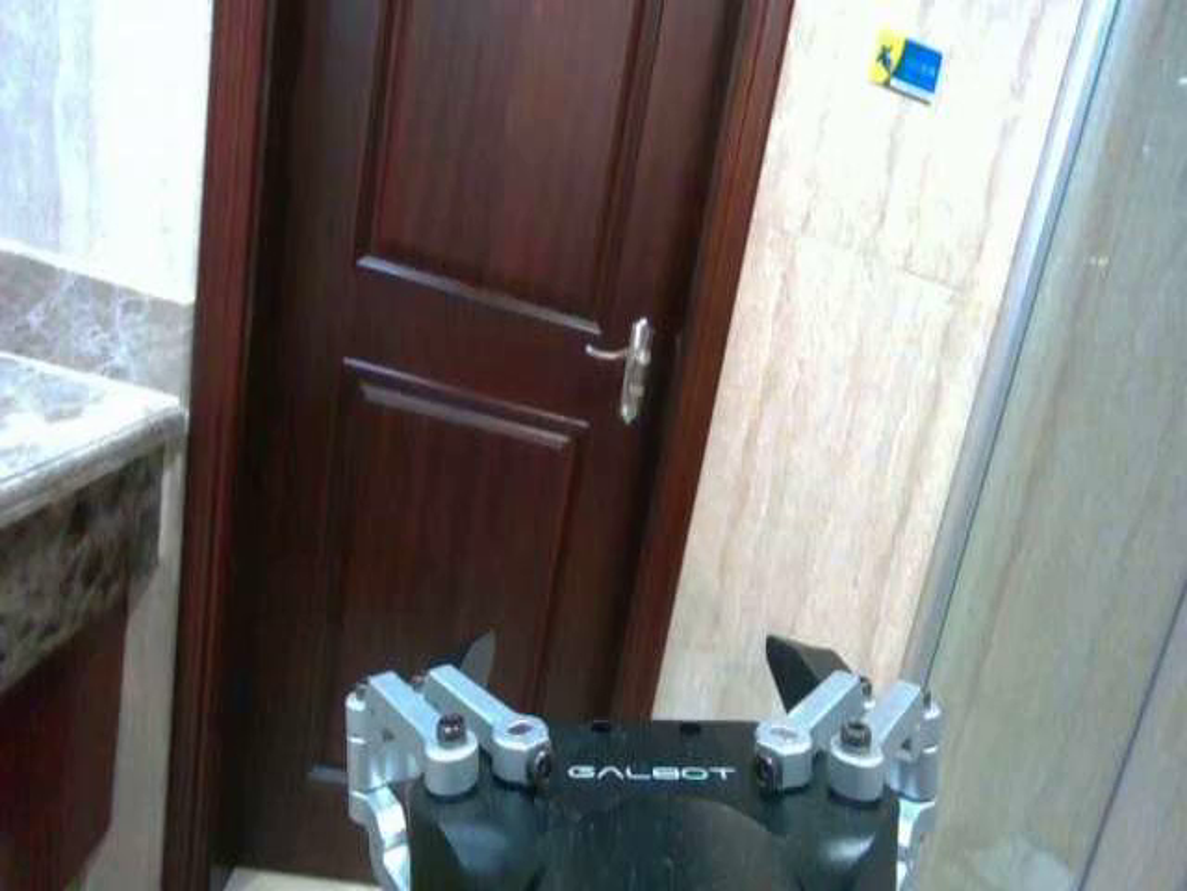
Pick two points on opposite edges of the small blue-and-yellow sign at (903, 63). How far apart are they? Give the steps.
Physical span ≈ 11.7 cm
Opposite edges: (876, 53), (937, 77)
Apparent span = sqrt((937 - 876)^2 + (77 - 53)^2) = 66 px
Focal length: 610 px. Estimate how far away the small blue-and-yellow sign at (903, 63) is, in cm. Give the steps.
Distance = focal length * physical span / apparent span = 610 * 11.7 / 66 = 108.1 cm
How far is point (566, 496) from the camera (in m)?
1.193
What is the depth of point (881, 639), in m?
1.229
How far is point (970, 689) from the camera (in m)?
1.115
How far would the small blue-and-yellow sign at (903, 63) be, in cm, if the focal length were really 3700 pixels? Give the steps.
Distance = focal length * physical span / apparent span = 3700 * 11.7 / 66 = 655.9 cm
